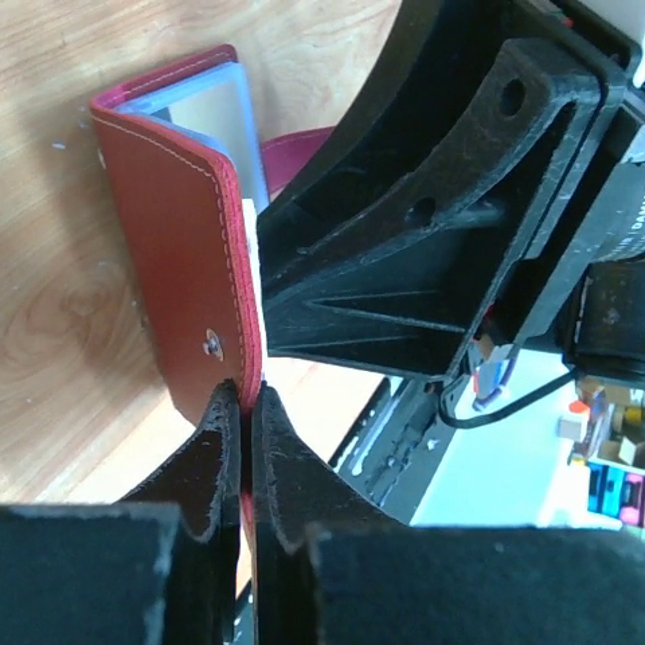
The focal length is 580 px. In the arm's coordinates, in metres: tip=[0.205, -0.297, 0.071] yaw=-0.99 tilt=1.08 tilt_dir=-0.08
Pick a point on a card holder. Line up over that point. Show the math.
Card holder: at (174, 180)
Spot straight below the gripper: (98, 363)
Offset right in the image ≈ -0.021 m, ignoring height (the point only appears right of the landing spot because of the viewpoint)
Offset up in the image ≈ 0.052 m
Image right, in the arm's axes = (cos(yaw), sin(yaw)) = (cos(-0.99), sin(-0.99)) = (0.549, -0.836)
Image up, in the arm's axes = (-sin(yaw), cos(yaw)) = (0.836, 0.549)
Move = offset right × image right + offset up × image up = -0.021 × (0.549, -0.836) + 0.052 × (0.836, 0.549) = (0.032, 0.046) m
Target = tip + move = (0.205, -0.297) + (0.032, 0.046) = (0.237, -0.251) m
Length of the move = √(0.032² + 0.046²) = 0.056 m
Lined up before moving (within 0.02 m)? 0.056 ≥ 0.02, so no
